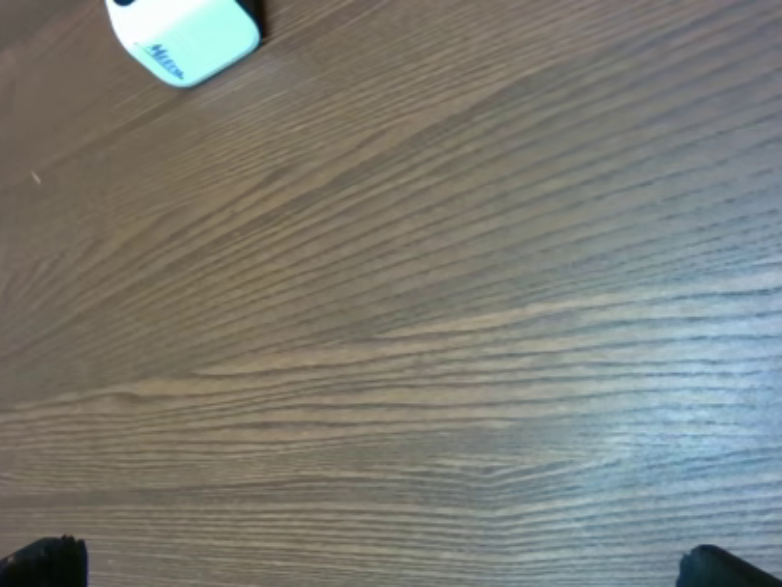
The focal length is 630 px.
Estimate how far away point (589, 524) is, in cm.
26.4
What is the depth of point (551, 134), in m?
0.304
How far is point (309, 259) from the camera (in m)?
0.370
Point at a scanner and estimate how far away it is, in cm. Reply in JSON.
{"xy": [186, 31], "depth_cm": 40.8}
